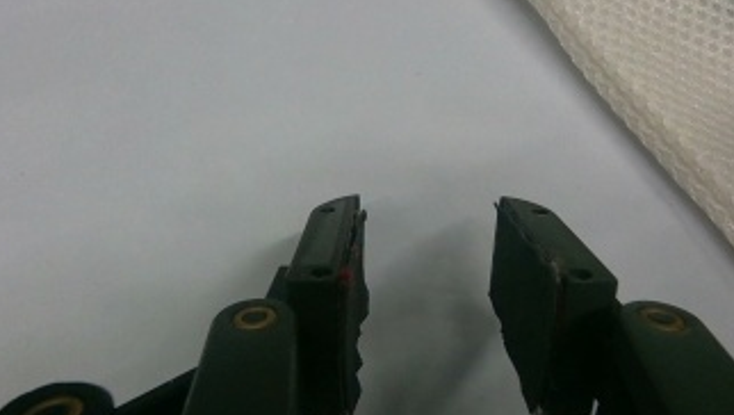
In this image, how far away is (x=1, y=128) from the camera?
0.145m

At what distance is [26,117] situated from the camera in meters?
0.147

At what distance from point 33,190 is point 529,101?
142 millimetres

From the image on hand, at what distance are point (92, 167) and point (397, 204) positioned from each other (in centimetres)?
8.5

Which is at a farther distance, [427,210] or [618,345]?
[427,210]

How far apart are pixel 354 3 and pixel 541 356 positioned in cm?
13.5

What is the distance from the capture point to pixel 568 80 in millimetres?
151

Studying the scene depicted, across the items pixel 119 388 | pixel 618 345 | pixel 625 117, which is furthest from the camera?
pixel 625 117

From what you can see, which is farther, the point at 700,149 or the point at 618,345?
the point at 700,149

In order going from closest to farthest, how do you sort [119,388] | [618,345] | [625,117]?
[618,345] < [119,388] < [625,117]

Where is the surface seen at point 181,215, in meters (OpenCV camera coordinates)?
(-0.049, 0.002, 0.130)

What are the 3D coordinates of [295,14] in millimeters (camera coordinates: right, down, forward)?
(-24, -64, 165)

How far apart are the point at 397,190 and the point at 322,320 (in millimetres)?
64

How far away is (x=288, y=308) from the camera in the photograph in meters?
0.071

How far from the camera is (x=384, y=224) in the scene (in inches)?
5.00

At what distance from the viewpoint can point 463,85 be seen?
0.149 m

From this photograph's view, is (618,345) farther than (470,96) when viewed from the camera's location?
No

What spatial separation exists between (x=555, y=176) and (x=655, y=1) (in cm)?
7.3

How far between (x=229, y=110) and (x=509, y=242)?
0.311ft

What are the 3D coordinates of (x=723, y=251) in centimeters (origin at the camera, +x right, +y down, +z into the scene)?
(9.2, 1.2, 12.4)

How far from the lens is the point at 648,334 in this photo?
0.062 meters

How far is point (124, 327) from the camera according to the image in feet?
0.382

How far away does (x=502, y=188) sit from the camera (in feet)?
0.431
